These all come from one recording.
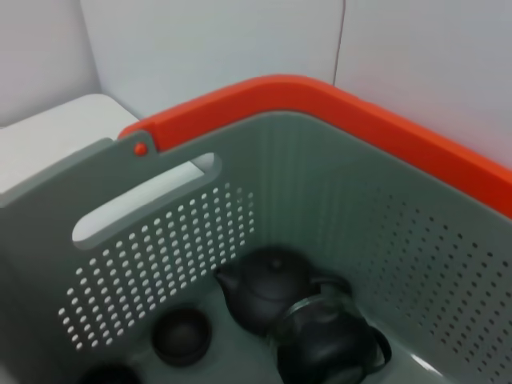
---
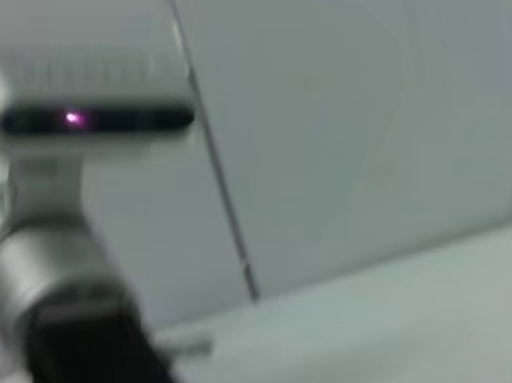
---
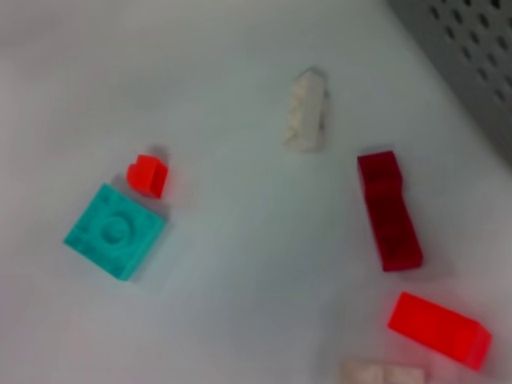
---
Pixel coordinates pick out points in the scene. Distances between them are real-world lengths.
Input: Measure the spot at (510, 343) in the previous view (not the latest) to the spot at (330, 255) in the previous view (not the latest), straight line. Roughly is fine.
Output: 20 centimetres
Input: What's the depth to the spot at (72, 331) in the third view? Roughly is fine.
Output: 21 centimetres
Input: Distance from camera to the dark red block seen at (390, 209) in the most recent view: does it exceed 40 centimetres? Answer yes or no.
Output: No
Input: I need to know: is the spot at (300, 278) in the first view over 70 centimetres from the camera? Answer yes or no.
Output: No
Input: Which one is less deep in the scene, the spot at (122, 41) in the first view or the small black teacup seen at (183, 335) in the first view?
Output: The small black teacup seen at (183, 335) in the first view
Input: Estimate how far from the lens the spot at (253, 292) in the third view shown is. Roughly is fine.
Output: 21 centimetres
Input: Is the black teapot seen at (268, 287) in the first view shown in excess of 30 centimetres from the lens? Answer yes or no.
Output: Yes
